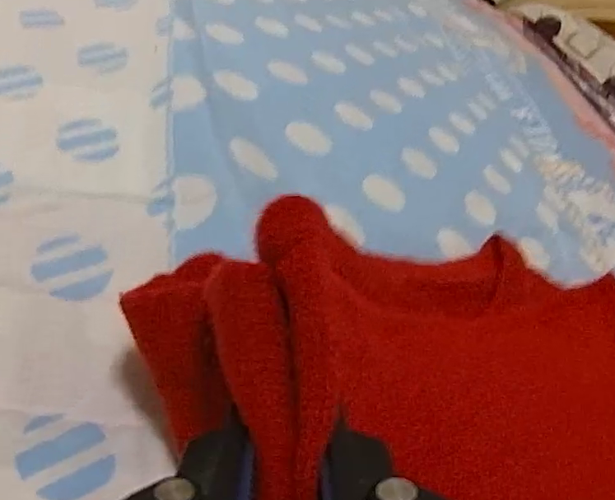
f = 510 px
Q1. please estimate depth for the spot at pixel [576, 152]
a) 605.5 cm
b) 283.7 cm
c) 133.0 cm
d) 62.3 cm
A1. d)

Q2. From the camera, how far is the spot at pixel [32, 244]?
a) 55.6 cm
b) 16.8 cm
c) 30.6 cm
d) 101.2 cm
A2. b)

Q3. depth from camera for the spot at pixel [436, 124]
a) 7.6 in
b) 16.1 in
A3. b)

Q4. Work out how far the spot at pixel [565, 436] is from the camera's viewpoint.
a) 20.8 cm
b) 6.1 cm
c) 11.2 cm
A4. a)

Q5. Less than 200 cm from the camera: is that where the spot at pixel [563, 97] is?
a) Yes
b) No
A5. a)

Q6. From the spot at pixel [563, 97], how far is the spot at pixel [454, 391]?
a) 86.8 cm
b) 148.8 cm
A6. a)

